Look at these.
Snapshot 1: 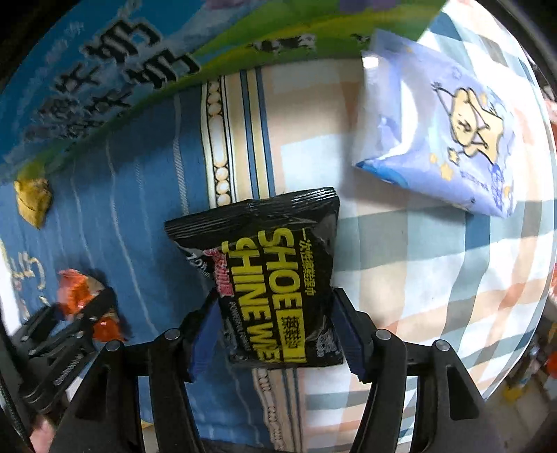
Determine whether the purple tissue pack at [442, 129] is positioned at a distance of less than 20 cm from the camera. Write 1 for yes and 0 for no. 1
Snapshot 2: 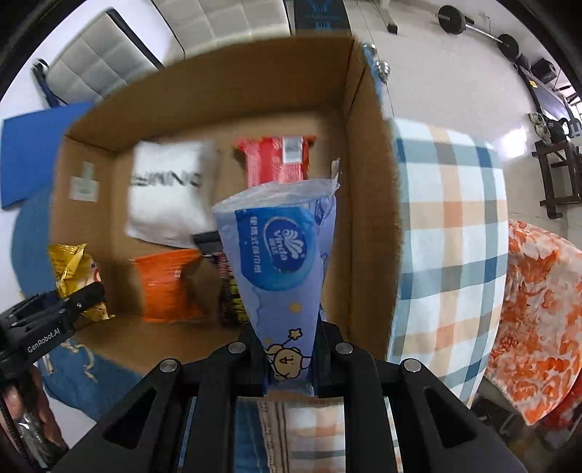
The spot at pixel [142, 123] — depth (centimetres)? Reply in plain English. 17.0 cm.
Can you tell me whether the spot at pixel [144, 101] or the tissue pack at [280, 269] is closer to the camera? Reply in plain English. The tissue pack at [280, 269] sits closer.
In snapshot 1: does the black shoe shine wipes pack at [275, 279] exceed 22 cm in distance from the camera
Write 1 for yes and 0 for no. 0
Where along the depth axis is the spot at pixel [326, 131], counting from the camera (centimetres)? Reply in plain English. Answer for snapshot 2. 19.0 cm from the camera.
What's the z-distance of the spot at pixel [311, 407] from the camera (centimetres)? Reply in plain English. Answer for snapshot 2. 20.5 cm.
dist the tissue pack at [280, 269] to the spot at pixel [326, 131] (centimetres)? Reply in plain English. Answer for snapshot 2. The distance is about 17.8 cm.
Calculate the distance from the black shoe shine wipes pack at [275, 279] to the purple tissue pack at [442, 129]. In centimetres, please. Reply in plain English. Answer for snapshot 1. My estimate is 10.8 cm.
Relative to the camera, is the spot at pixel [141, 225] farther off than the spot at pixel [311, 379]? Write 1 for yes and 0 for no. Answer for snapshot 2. 1
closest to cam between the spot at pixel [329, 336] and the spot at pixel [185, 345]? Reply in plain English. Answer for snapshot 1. The spot at pixel [185, 345] is closer.
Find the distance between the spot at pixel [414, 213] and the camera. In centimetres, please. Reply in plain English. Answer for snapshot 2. Looks like 18.9 cm.
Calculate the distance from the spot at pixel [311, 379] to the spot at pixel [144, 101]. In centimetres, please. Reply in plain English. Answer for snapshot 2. Just about 23.0 cm.
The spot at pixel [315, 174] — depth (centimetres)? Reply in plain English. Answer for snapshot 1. The spot at pixel [315, 174] sits about 10.3 cm away.
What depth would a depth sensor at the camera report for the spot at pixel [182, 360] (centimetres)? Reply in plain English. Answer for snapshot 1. I'd estimate 6.2 cm.
